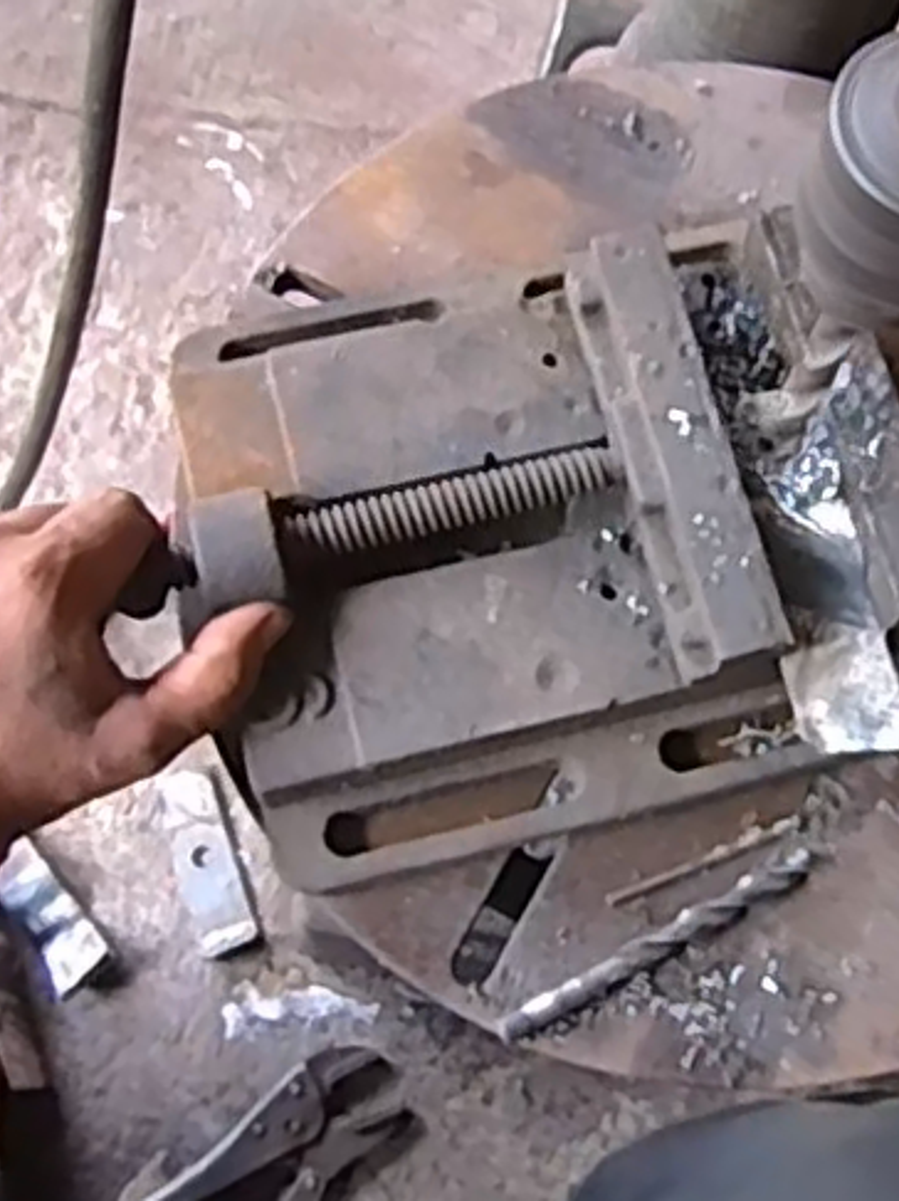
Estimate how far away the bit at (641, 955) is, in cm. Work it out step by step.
Edges: (499, 1035), (819, 853)
Real size ≈ 12.1 cm
Apparent size = √((819 - 499)² + (1035 - 853)²) = 368 px
Focal length ≈ 1410 px
Distance from the camera = focal length × real size / apparent size = 1410 × 12.1 / 368 = 46.4 cm
